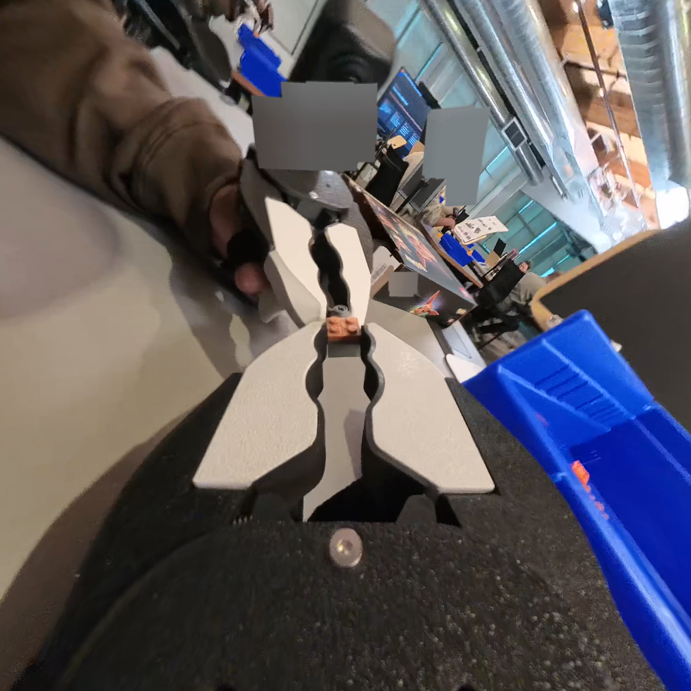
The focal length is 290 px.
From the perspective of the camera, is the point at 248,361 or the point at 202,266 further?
the point at 202,266

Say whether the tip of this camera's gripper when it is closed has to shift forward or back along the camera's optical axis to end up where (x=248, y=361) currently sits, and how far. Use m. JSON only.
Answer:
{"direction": "forward", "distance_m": 0.081}

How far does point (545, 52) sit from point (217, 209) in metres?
5.641

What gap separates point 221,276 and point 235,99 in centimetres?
188.6

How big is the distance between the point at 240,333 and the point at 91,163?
164 millimetres

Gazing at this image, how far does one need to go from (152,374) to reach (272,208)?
0.396 feet

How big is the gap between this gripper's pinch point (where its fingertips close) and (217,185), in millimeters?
169

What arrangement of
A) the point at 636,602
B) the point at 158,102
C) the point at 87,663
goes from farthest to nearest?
the point at 158,102 → the point at 636,602 → the point at 87,663

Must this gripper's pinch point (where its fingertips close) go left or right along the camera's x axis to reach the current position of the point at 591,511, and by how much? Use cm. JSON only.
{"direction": "right", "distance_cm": 10.4}

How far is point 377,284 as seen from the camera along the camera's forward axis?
45.1 centimetres

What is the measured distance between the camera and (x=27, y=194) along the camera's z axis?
0.624 feet

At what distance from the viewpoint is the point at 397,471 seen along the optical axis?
68mm

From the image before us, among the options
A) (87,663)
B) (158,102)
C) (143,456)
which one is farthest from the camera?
(158,102)

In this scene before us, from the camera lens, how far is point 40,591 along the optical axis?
10.1cm

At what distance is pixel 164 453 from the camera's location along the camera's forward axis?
2.71 inches

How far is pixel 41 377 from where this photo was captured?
0.138 meters

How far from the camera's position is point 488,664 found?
0.127 ft

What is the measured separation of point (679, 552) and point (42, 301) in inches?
20.94

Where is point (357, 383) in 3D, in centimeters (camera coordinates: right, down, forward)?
(1.3, 3.9, 30.0)

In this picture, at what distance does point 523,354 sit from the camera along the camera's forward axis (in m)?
0.166

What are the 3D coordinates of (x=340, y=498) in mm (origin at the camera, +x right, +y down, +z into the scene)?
(-3, 101, 191)

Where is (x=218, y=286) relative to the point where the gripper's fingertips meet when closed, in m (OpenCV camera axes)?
(-0.111, -0.043, 0.110)

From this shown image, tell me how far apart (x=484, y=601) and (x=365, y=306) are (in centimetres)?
14.5

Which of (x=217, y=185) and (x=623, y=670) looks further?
(x=217, y=185)

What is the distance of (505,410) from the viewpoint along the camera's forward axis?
0.158 meters

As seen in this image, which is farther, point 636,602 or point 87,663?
point 636,602

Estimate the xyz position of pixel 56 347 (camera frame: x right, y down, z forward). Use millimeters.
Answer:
(-149, 1, 149)
